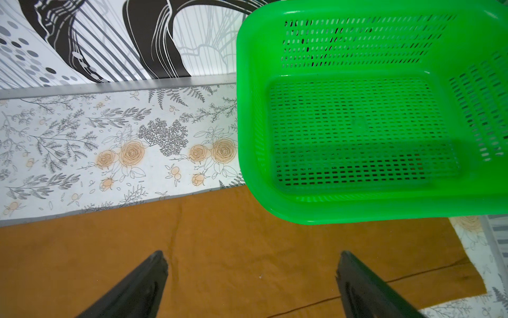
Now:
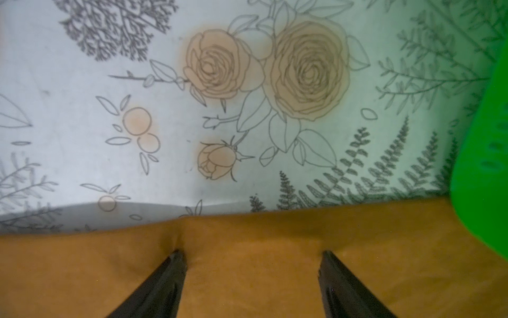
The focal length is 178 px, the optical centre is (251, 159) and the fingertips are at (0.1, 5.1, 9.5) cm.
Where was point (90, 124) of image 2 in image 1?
[161, 173]
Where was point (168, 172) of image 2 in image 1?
[182, 185]
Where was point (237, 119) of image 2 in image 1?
[204, 166]
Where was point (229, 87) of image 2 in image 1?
[201, 157]
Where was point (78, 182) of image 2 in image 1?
[154, 192]
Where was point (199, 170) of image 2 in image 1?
[192, 183]
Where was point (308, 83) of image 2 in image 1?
[224, 153]
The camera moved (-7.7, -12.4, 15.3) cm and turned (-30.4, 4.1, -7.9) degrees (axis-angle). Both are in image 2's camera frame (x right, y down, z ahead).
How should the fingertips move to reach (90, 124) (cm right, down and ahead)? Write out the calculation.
In image 1: (161, 173)
Lens distortion: small
Corrected for the turn = (161, 173) rotated by (30.4, -4.1, 7.9) degrees = (137, 54)
Shift in y = 54 − 124 = -70 px
Pixels from centre = 54 − 159 = -105 px
Depth = (focal length × move down − pixels from centre × move ahead) ÷ shift = (178 × (-12.4) − (-105) × 15.3) ÷ (-70) = (-2207.2 − (-1606.5)) ÷ (-70) = -600.7 ÷ (-70) = 8.6 cm
Right of the camera = (x − centre x) × depth ÷ focal length = (90 − 251) × 8.6 ÷ 178 = -7.8 cm
Down from the camera = (y − centre y) × depth ÷ focal length = (124 − 159) × 8.6 ÷ 178 = -1.7 cm
Offset = (right, down, depth) − fingertips = (-7.8, -1.7, 8.6) − (0.1, 5.1, 9.5) = (-7.9, -6.8, -0.9) cm
Would closing now pinch that exact spot? no
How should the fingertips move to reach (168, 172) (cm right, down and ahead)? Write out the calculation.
In image 1: (182, 185)
Lens distortion: small
Corrected for the turn = (182, 185) rotated by (30.4, -4.1, 7.9) degrees = (164, 74)
Shift in y = 74 − 172 = -98 px
Pixels from centre = 74 − 159 = -85 px
Depth = (focal length × move down − pixels from centre × move ahead) ÷ shift = (178 × (-12.4) − (-85) × 15.3) ÷ (-98) = (-2207.2 − (-1300.5)) ÷ (-98) = -906.7 ÷ (-98) = 9.3 cm
Right of the camera = (x − centre x) × depth ÷ focal length = (168 − 251) × 9.3 ÷ 178 = -4.3 cm
Down from the camera = (y − centre y) × depth ÷ focal length = (172 − 159) × 9.3 ÷ 178 = 0.7 cm
Offset = (right, down, depth) − fingertips = (-4.3, 0.7, 9.3) − (0.1, 5.1, 9.5) = (-4.4, -4.4, -0.2) cm
Would closing now pinch that exact spot? no
